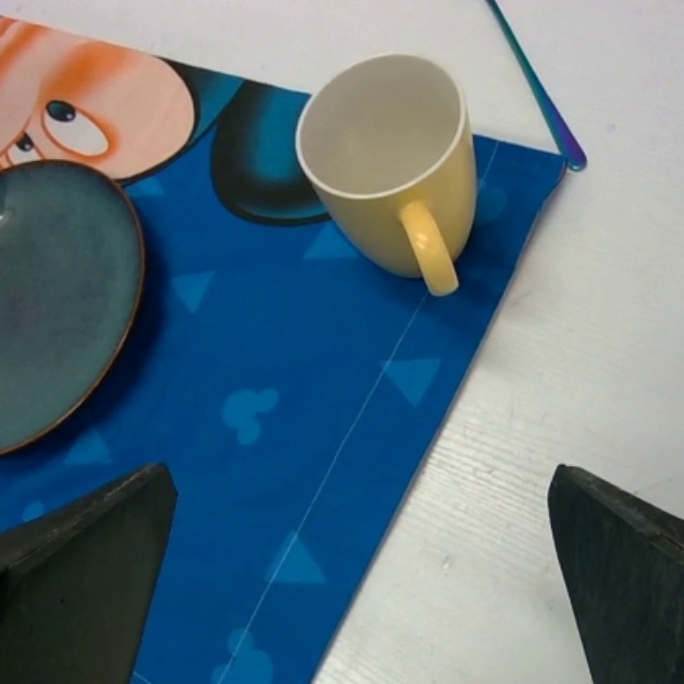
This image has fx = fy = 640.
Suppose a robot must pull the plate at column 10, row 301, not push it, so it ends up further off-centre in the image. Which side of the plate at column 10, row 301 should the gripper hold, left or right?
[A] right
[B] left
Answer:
B
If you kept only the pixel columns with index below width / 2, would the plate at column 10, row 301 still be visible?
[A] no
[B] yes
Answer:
B
